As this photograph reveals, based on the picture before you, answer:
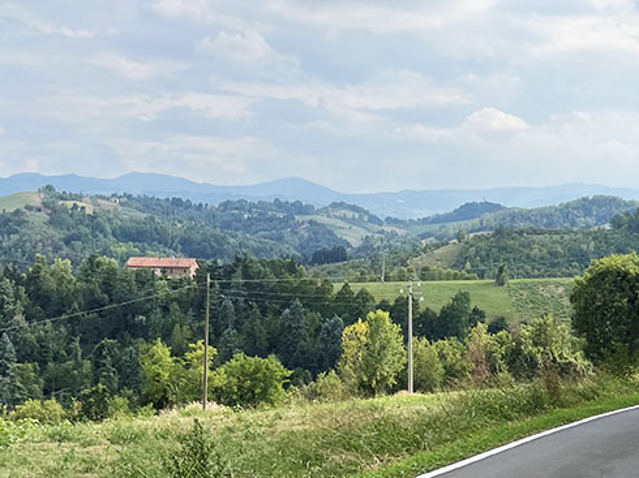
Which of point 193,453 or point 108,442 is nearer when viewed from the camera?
point 193,453

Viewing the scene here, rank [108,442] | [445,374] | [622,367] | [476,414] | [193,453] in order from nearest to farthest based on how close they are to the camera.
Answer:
[193,453], [476,414], [108,442], [622,367], [445,374]

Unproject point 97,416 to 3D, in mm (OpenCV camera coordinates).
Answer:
(-20618, 16466, 68307)

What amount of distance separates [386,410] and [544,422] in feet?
10.4

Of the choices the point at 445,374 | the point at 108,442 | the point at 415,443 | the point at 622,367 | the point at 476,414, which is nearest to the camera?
the point at 415,443

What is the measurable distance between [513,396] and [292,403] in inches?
547

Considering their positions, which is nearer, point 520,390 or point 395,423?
point 395,423

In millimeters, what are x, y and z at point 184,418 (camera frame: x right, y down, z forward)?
(-4017, 5363, 21915)

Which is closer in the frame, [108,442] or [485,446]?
[485,446]

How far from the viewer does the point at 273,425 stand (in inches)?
719

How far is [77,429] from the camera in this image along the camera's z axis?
62.1 feet

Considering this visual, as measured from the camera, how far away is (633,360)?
130ft

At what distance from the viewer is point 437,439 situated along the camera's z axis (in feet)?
38.2

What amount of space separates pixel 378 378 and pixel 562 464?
6437 cm

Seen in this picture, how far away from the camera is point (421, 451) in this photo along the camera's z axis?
10.8 m

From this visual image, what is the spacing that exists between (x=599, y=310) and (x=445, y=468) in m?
36.4

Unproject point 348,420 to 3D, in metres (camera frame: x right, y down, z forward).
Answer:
(0.52, 3.20, 12.98)

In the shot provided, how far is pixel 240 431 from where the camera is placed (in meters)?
17.4

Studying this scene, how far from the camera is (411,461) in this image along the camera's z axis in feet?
31.7

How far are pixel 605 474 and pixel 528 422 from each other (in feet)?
17.5

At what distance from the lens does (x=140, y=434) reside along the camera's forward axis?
57.0 feet

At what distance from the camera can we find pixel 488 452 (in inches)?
423

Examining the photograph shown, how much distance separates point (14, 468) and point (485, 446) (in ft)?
27.7
